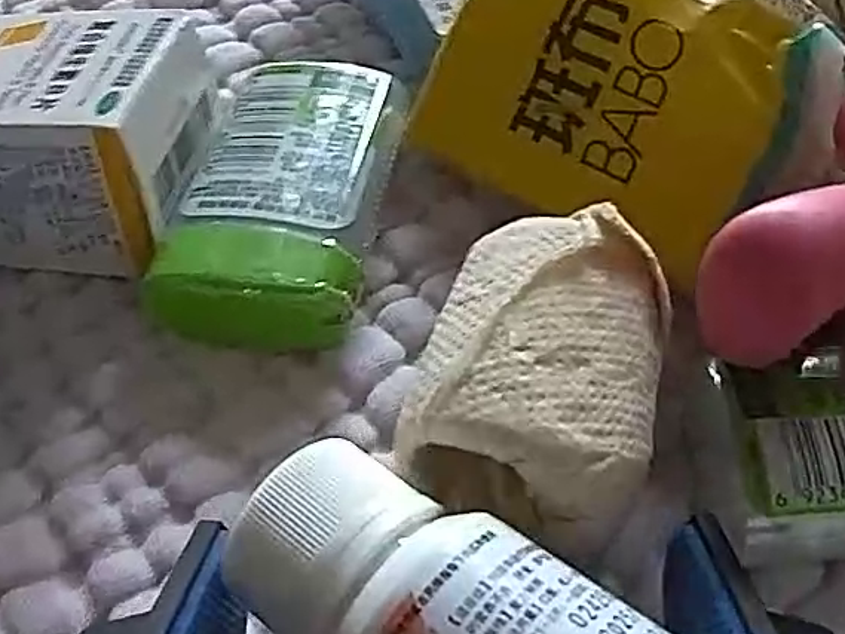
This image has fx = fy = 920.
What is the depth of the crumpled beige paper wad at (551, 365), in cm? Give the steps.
Physical span ≈ 3.2 cm
Edge pixels: (437, 319), (657, 409)
Span in the image = √((657 − 437)² + (409 − 319)²) = 238 px
Distance from the camera = focal length × physical span / span in the image = 920 × 3.2 / 238 = 12.4 cm
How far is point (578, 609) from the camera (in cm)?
9.3
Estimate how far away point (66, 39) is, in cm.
15.5
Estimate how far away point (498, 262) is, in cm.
12.9
